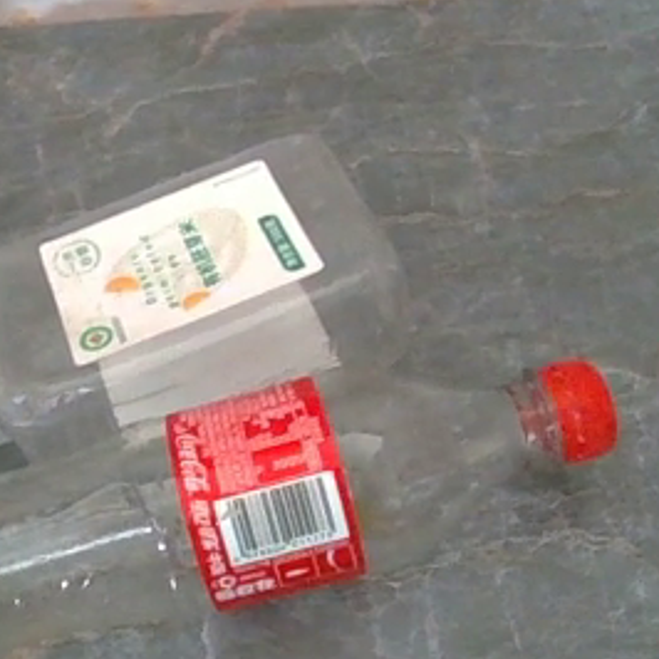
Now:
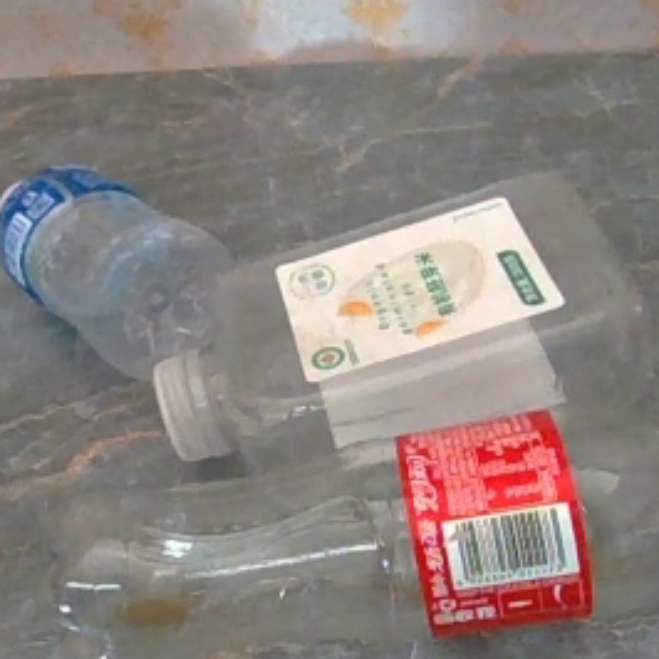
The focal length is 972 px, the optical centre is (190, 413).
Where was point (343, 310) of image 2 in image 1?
[109, 287]
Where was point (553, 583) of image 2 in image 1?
[326, 549]
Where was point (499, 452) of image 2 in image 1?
[265, 424]
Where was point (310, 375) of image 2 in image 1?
[79, 357]
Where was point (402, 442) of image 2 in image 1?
[172, 421]
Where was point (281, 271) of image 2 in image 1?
[45, 249]
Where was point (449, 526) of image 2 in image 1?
[221, 504]
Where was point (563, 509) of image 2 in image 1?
[328, 476]
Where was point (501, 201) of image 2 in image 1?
[259, 165]
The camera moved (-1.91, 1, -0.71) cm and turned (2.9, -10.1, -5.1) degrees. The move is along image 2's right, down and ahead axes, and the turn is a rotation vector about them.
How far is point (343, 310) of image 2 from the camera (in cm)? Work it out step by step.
Match in image 1: (109, 287)
Lens distortion: small
Without the rotation = (109, 287) rotated by (-2.9, 10.1, 5.1) degrees = (290, 338)
Disparity in x = 290 - 343 = -53 px
Pixels from centre = 290 - 190 = 100 px
Depth = (focal length * move right - pixels from centre * move ahead) / disparity = (972 * (-1.91) - 100 * (-0.71)) / (-53) = (-1856.52 - (-71)) / (-53) = -1785.52 / (-53) = 33.7 cm
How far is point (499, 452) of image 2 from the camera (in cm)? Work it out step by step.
Match in image 1: (265, 424)
Lens distortion: small
Without the rotation = (265, 424) rotated by (-2.9, 10.1, 5.1) degrees = (438, 489)
Disparity in x = 438 - 499 = -61 px
Pixels from centre = 438 - 190 = 248 px
Depth = (focal length * move right - pixels from centre * move ahead) / disparity = (972 * (-1.91) - 248 * (-0.71)) / (-61) = (-1856.52 - (-176.08)) / (-61) = -1680.44 / (-61) = 27.5 cm
